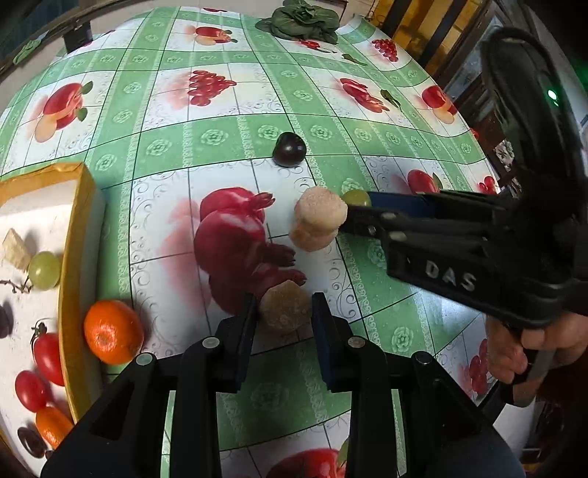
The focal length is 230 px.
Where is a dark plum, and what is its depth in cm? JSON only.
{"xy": [290, 149], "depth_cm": 15.8}
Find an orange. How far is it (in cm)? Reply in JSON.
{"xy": [111, 331], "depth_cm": 8.1}
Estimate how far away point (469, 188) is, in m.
0.24
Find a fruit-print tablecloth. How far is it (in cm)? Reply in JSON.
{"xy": [228, 135], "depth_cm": 17.4}
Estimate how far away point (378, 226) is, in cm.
11.6
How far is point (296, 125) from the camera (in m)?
0.20
